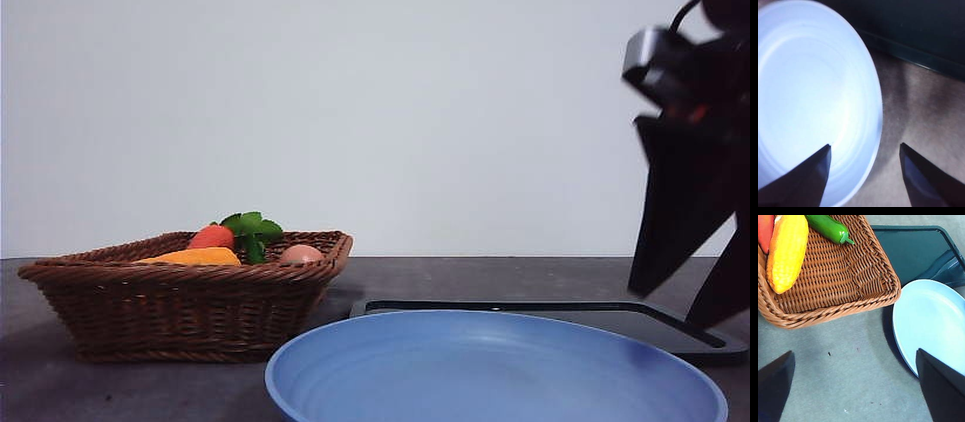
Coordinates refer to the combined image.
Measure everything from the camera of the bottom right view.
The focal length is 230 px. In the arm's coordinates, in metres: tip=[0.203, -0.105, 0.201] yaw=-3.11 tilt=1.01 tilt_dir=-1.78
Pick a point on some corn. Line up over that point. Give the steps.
Corn: pixel (787, 248)
Going straight down, the gripper lands at: (799, 413)
Error right in the image ≈ -0.051 m
Error up in the image ≈ 0.177 m
Image right, in the arm's axes = (cos(yaw), sin(yaw)) = (cos(-3.11), sin(-3.11)) = (-1.000, -0.032)
Image up, in the arm's axes = (-sin(yaw), cos(yaw)) = (0.032, -1.000)
Move = error right × image right + error up × image up = -0.051 × (-1.000, -0.032) + 0.177 × (0.032, -1.000) = (0.057, -0.175) m
New position = tip + move = (0.203, -0.105) + (0.057, -0.175) = (0.260, -0.280) m
Length of the move = √(0.057² + (-0.175)²) = 0.184 m
Lined up before moving (within 0.02 m)? 0.184 ≥ 0.02, so no
